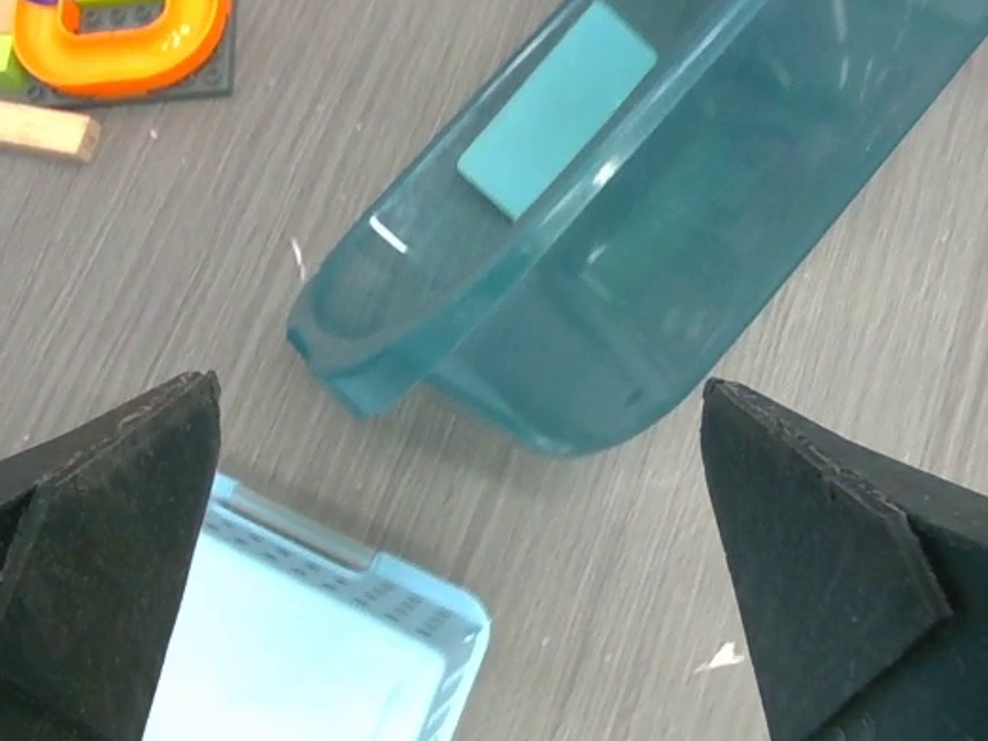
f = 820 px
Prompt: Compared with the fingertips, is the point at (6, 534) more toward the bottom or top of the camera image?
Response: bottom

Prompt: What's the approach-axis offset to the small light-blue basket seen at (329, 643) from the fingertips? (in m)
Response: 0.018 m

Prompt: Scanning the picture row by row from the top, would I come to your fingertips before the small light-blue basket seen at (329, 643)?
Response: yes

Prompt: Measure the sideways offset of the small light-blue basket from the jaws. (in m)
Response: left 0.053 m

